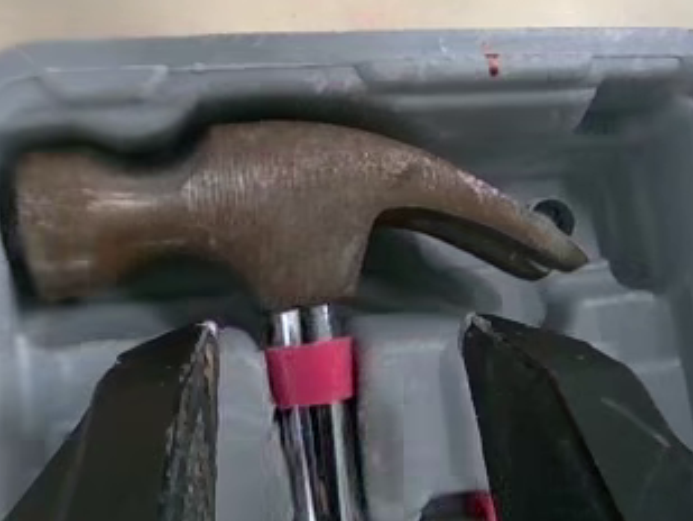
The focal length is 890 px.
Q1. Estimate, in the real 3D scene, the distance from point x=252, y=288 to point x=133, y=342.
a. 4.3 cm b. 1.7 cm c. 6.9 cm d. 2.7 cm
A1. b

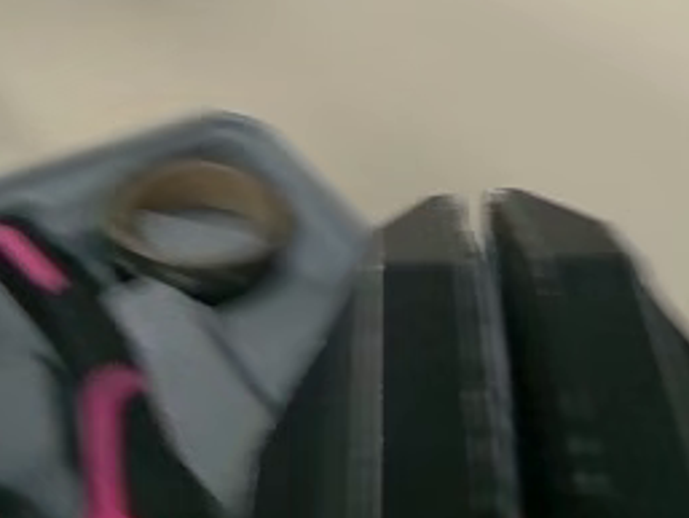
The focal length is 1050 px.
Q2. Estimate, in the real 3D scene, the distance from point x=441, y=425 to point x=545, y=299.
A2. 1.4 cm

